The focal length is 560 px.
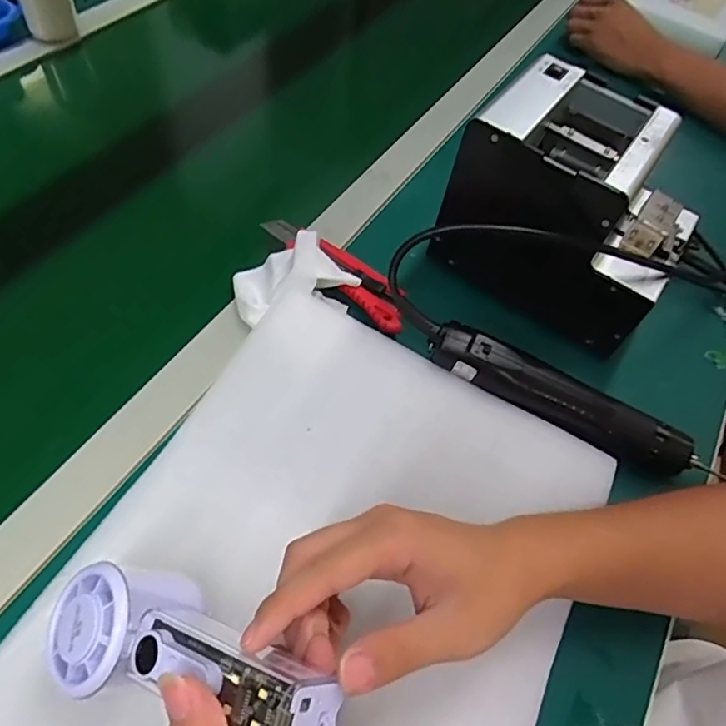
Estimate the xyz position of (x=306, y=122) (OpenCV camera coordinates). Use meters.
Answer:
(-0.157, -0.673, 1.583)

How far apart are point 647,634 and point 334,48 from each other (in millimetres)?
1374

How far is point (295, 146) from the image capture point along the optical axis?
1.686 metres

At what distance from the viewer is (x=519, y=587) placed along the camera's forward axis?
26.9cm

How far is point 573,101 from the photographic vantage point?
468mm

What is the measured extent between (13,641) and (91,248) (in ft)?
4.340

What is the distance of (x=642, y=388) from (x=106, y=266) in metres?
1.421

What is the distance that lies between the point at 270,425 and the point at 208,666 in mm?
178

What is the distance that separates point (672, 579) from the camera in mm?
330

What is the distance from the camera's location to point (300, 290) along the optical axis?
444mm

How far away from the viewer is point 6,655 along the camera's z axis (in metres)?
0.311

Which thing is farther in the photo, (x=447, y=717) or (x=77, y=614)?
(x=447, y=717)

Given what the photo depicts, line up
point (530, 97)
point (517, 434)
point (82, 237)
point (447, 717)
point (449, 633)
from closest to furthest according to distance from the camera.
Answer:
point (449, 633) → point (447, 717) → point (517, 434) → point (530, 97) → point (82, 237)

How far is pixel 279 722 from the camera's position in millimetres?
210

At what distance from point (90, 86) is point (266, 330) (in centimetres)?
53.9

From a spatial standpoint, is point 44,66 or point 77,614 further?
point 44,66

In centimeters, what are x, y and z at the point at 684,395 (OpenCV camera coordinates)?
(28.5, 2.9, 50.0)

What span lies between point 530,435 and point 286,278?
0.224 meters

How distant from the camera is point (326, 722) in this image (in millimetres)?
225

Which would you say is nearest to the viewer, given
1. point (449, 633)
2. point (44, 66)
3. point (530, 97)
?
point (449, 633)

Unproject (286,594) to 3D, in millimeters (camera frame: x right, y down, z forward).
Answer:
(-33, 101, 245)

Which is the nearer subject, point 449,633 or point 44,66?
point 449,633

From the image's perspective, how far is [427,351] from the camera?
1.434 feet
